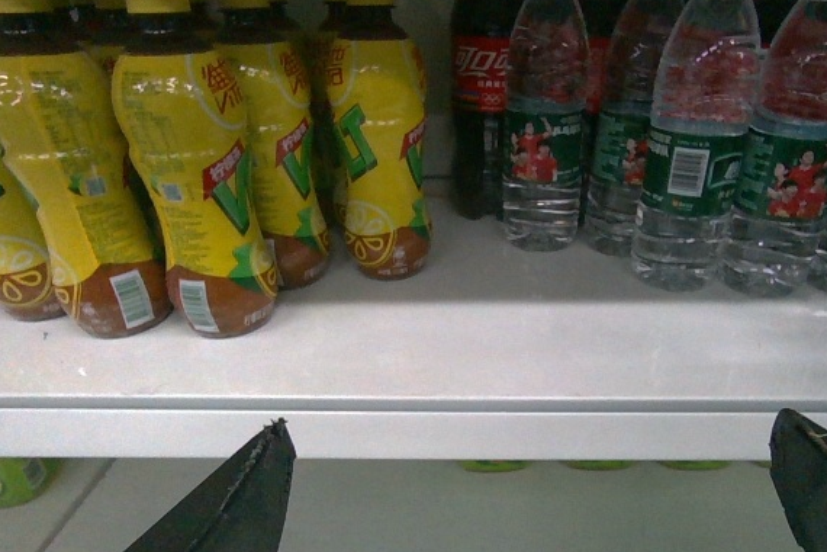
How much more must the gripper move forward for its fingers to be level with the dark green label @ (692, 169)?
Answer:
12.1 inches.
Before grasping the dark green label @ (692, 169), should you move the gripper right?
Answer:
Yes.
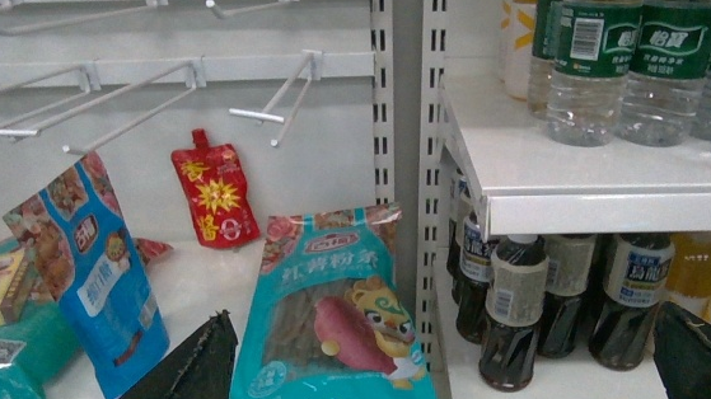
How much more must the gripper move forward for its fingers to be level with the dark green label @ (679, 37)?
Answer:
13.7 inches.
Before grasping the dark green label @ (679, 37), should you move the gripper right?
Answer:
Yes.
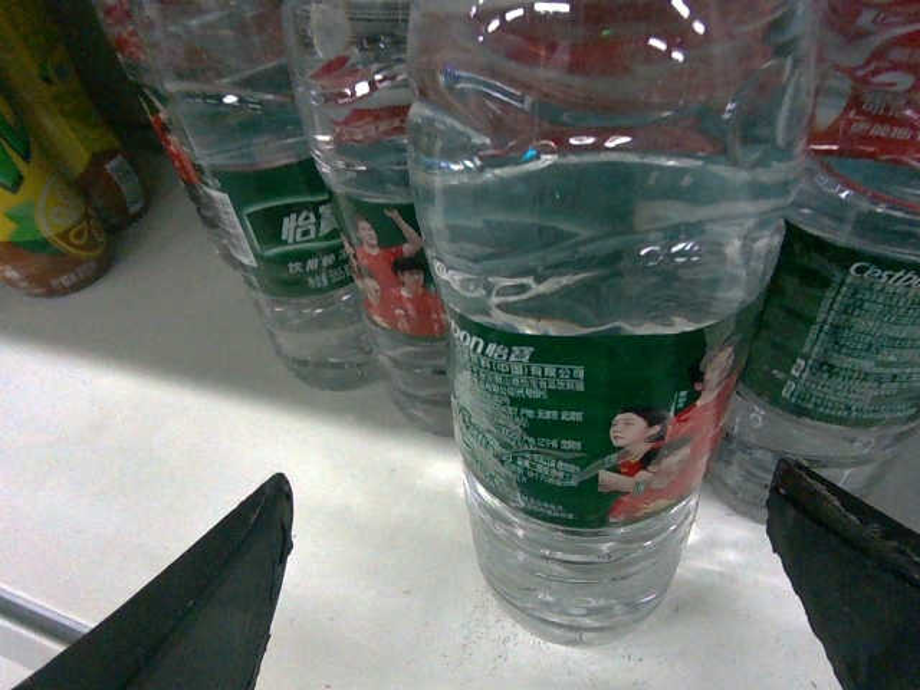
How much more must the gripper move forward for its fingers to be level with the dark green label @ (835, 355)?
Answer:
1.9 inches.
Before grasping the dark green label @ (835, 355), should you move the gripper right?
Answer:
Yes.
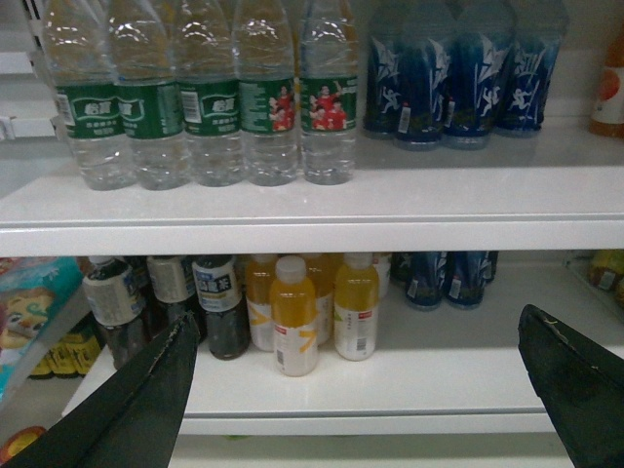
How much more must the gripper move forward for its fingers to be level with the dark green label @ (328, 97)?
Answer:
13.9 inches.
